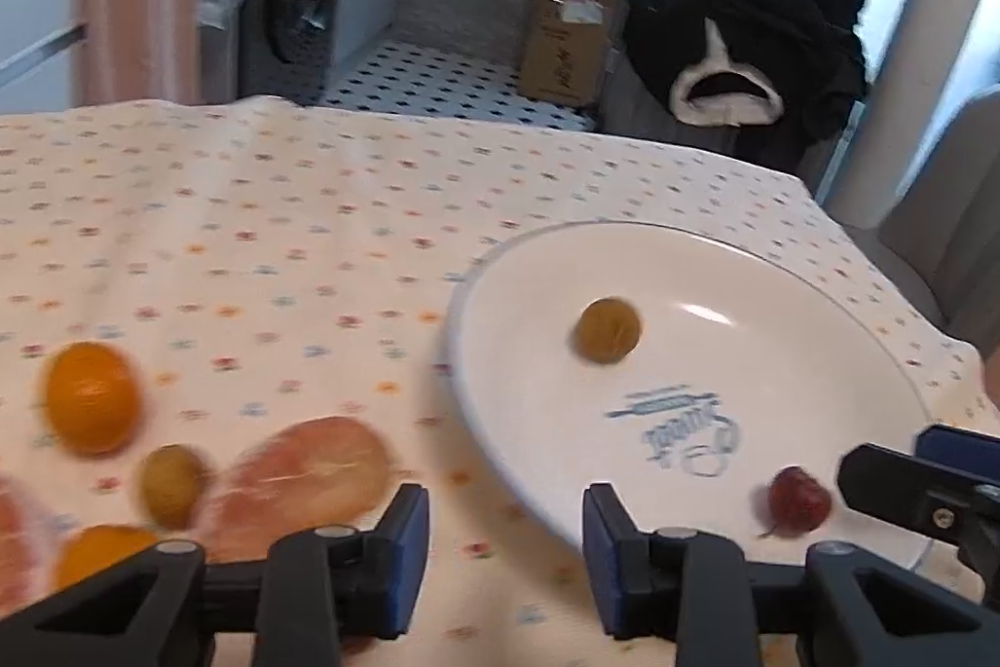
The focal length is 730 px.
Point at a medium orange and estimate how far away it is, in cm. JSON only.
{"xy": [91, 397], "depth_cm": 21.0}
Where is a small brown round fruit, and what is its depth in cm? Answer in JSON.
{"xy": [605, 335], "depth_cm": 29.7}
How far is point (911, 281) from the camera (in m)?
1.078
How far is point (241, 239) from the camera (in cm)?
33.2
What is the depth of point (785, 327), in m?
0.327
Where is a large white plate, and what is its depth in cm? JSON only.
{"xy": [751, 375], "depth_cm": 31.7}
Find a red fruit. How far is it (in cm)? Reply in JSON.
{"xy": [799, 502], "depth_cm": 24.5}
